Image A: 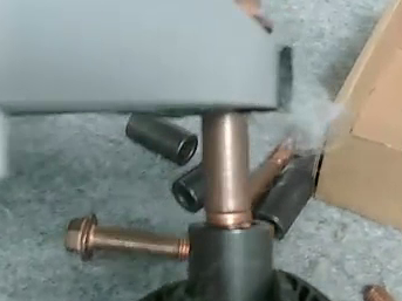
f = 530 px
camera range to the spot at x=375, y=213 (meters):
0.244
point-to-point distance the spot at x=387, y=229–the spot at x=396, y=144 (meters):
0.060
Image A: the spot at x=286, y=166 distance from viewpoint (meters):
0.274
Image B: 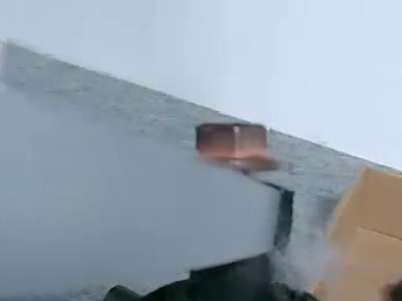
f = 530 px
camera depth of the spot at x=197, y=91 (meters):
0.550
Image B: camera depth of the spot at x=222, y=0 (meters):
0.504
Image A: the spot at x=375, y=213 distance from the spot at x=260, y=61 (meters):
0.174
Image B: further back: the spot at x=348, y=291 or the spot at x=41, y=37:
spot at x=41, y=37
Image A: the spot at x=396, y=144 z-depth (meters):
0.284
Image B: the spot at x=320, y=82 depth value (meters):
0.475
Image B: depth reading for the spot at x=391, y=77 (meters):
0.438
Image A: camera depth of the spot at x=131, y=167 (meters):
0.274
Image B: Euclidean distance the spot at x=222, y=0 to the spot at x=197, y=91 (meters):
0.094
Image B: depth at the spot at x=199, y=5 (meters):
0.518
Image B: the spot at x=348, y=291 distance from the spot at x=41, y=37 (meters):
0.471
